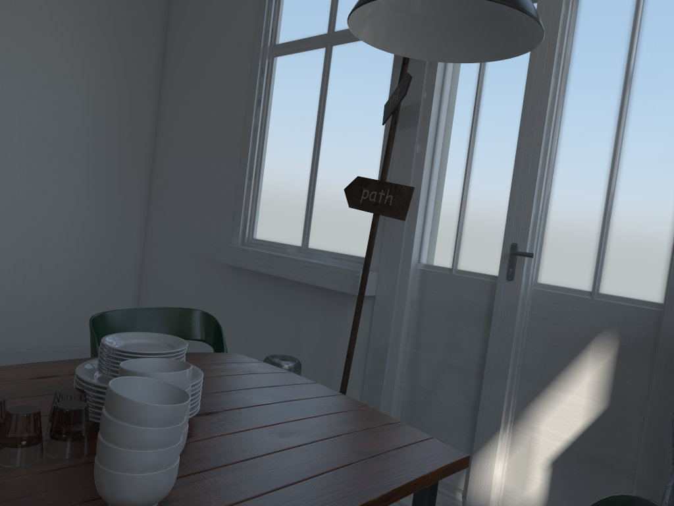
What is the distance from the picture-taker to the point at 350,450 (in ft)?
4.56

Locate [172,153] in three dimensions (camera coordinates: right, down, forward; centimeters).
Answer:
(-142, -95, 505)

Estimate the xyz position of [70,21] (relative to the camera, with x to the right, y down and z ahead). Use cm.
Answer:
(-214, -194, 468)

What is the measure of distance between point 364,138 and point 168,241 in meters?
2.29

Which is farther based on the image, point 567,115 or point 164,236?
point 164,236

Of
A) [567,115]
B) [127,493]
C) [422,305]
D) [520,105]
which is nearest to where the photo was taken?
[127,493]

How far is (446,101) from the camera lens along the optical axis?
3087 mm

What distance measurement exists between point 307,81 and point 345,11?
50 centimetres

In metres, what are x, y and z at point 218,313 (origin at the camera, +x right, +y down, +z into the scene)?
(-0.90, 0.38, 4.43)

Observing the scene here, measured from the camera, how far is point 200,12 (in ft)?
15.8

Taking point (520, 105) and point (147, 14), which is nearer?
point (520, 105)

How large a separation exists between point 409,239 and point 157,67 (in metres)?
3.32

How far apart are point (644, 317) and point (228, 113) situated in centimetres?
326

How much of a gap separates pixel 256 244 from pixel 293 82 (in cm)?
116

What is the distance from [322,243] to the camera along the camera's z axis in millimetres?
3729

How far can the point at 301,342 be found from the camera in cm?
374

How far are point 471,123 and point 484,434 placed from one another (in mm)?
1533

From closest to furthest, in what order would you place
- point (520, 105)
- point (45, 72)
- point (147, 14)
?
point (520, 105), point (45, 72), point (147, 14)

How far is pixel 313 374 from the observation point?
3.64 m

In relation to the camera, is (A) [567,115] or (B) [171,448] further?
(A) [567,115]

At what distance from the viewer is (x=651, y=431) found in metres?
2.24

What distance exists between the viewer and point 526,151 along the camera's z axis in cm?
266

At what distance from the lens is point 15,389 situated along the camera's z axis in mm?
1530
